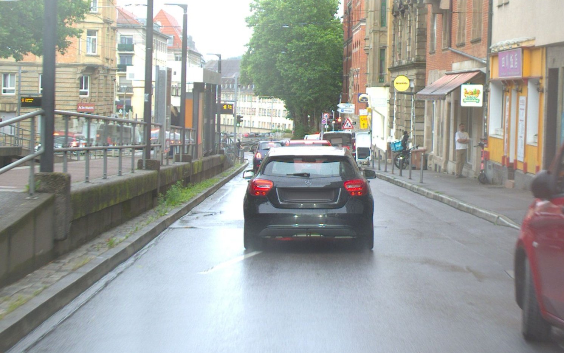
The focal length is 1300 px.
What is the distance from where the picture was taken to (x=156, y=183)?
72.9 feet

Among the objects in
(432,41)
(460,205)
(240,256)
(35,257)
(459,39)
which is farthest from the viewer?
(432,41)

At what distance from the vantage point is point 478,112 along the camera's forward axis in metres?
46.7

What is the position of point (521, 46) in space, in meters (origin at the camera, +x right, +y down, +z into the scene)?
(6.27, -3.38, 33.85)

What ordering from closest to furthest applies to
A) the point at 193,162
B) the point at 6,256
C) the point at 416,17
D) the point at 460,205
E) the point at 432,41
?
the point at 6,256
the point at 460,205
the point at 193,162
the point at 432,41
the point at 416,17

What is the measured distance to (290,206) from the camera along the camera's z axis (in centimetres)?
1670

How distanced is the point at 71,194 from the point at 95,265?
921mm

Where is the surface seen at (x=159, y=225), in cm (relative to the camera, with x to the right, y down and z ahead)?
(-189, 75, 2003)

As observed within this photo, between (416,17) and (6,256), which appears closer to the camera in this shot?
(6,256)

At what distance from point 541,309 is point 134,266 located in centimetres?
662

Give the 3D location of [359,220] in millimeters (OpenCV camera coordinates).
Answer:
(1005, 566, 16744)

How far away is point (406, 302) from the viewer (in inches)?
465

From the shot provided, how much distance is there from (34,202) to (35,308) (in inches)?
115

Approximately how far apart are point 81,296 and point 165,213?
36.9ft

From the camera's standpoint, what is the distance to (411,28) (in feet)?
234

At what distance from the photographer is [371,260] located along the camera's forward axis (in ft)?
51.6

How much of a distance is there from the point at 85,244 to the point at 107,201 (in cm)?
110

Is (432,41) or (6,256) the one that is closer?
(6,256)

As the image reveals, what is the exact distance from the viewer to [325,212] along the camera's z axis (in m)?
16.5

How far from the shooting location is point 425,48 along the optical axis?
64945 millimetres

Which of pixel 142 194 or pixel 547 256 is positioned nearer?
pixel 547 256

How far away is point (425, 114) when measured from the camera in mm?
58104

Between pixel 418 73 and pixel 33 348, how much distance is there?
190 feet
